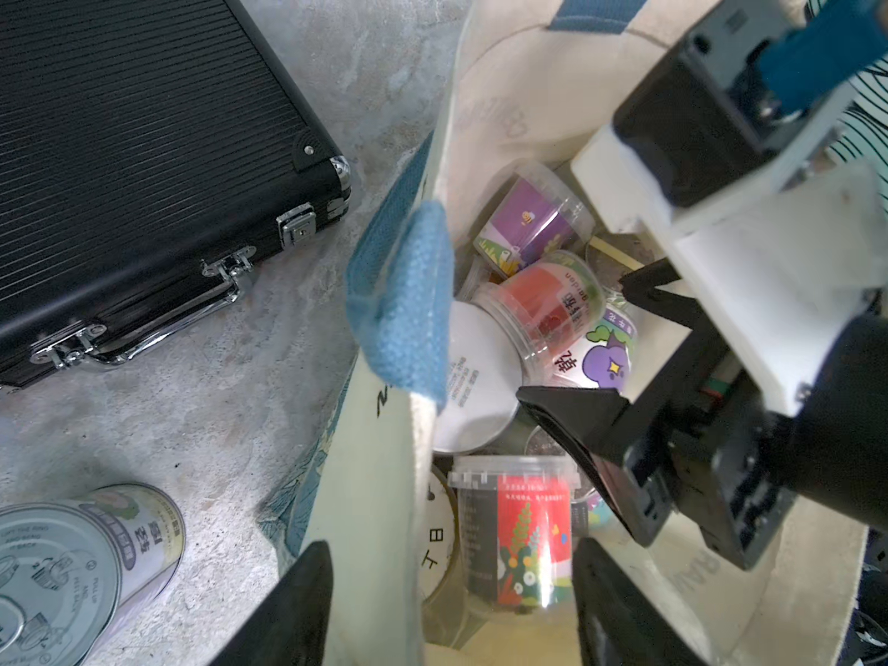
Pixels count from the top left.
Q: How far is the flat black ribbed case at pixel <99, 143> from my fingertips? Reply in plain English.
A: Straight-line range from the fingertips to the flat black ribbed case at pixel <99, 143>: 11.3 inches.
